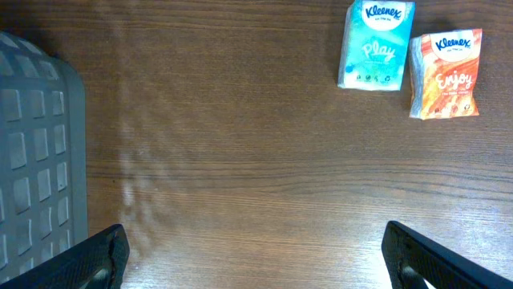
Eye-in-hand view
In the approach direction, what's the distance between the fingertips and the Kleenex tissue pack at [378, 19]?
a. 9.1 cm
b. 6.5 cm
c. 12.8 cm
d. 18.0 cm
d
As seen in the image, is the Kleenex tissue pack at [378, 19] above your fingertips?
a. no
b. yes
b
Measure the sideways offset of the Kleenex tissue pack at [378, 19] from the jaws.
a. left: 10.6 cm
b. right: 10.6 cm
b
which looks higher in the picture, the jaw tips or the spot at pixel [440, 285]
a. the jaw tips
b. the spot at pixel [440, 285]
a
